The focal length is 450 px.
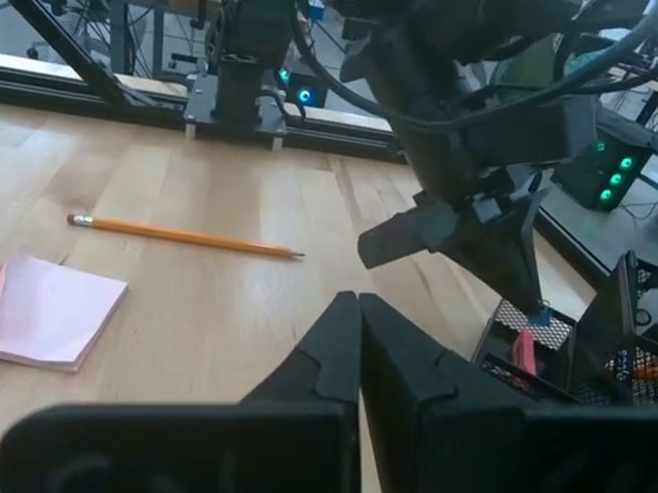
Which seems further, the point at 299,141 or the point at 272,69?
the point at 299,141

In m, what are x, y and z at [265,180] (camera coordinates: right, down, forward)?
(-0.070, -0.073, 0.485)

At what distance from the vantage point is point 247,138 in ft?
1.84

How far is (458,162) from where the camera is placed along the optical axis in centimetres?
27.1

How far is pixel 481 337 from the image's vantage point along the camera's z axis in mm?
333

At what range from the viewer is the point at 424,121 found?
0.28 meters

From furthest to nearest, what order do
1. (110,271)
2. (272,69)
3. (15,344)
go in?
(272,69) > (110,271) > (15,344)

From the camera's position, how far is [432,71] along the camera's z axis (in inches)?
10.73

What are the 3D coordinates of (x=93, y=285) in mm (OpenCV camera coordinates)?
(-155, 26, 287)

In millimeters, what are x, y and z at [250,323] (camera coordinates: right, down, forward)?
(-54, 53, 302)

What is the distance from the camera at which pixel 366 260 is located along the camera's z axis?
26.8 centimetres

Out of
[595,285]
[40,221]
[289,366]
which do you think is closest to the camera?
[289,366]

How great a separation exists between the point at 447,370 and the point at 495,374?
20.8cm

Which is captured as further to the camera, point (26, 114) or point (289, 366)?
point (26, 114)

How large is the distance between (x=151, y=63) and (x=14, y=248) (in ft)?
7.99

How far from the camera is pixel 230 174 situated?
0.48 metres

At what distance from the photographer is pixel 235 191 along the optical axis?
0.45 m

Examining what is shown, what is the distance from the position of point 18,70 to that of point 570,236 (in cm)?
68.9

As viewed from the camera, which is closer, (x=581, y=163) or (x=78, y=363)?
(x=78, y=363)

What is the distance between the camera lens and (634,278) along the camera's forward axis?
277 millimetres

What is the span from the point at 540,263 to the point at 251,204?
1.004 ft

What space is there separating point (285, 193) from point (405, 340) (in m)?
0.40

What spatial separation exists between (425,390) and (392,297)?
0.31m
